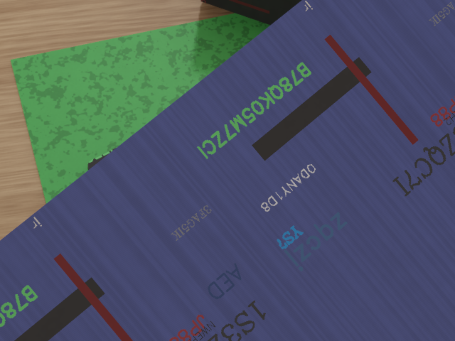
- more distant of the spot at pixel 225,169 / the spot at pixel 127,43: the spot at pixel 127,43
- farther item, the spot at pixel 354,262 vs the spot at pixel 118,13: the spot at pixel 118,13
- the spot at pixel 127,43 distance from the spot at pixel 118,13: 1.6 cm
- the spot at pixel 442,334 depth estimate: 38.7 cm
